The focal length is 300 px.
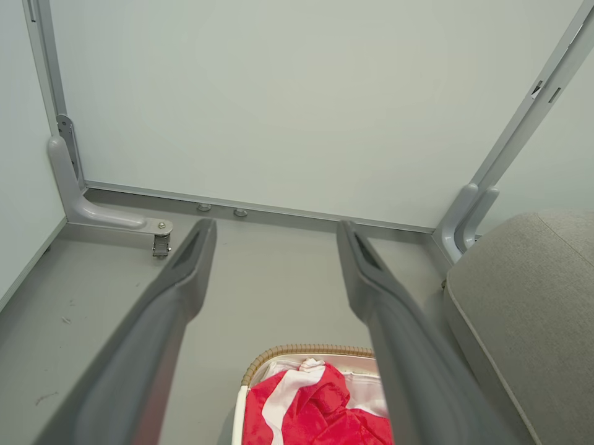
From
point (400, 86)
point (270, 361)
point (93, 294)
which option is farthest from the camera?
point (400, 86)

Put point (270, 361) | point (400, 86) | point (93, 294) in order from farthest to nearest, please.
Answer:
point (400, 86) > point (93, 294) > point (270, 361)

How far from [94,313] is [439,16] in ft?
2.928

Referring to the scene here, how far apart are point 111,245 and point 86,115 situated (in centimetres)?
30.6

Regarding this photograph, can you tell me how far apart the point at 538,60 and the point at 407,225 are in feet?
1.555

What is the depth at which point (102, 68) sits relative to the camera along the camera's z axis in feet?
1.896

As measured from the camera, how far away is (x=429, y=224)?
0.921m

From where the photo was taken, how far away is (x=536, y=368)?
46.5 centimetres

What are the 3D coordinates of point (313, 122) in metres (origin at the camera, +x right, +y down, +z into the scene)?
(0.037, -0.231, 0.697)

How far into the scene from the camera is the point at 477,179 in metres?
0.841

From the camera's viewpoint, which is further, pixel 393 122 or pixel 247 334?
pixel 393 122

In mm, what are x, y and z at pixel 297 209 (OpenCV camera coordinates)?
(2, -39, 842)

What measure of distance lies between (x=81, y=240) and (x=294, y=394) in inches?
24.58

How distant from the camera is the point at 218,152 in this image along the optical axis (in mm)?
715

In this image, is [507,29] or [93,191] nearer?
[507,29]

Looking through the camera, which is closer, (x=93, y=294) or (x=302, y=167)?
(x=93, y=294)

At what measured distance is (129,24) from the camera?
53.9 cm

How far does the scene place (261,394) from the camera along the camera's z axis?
394 mm

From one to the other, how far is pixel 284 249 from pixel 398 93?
0.468 metres

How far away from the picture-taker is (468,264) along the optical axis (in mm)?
637

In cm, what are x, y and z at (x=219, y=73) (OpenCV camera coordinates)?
(-16.1, -31.1, 61.3)

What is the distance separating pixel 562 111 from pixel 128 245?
3.606ft

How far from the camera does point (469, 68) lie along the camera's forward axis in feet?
2.177
